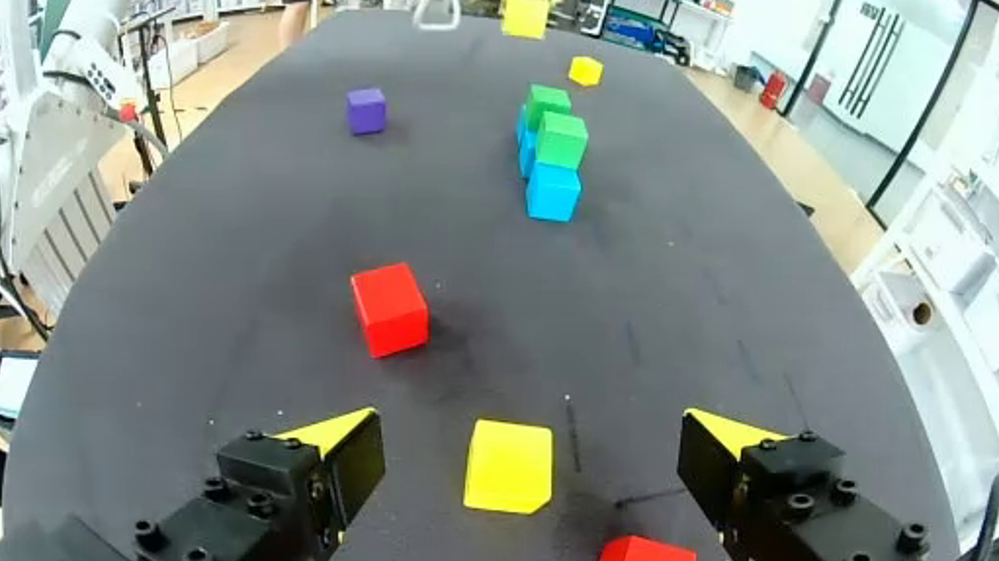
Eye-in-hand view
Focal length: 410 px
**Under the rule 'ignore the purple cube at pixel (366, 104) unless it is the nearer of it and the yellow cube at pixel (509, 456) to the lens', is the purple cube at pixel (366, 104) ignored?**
yes

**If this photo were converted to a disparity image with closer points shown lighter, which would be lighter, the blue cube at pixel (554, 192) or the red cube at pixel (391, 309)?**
the red cube

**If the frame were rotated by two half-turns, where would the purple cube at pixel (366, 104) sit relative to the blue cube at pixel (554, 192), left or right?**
left

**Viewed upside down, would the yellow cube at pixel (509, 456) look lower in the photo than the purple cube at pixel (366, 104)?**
no

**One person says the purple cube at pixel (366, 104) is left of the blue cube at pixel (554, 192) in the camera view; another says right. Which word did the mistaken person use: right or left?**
right

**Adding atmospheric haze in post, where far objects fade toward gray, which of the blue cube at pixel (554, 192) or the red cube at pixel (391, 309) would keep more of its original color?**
the red cube

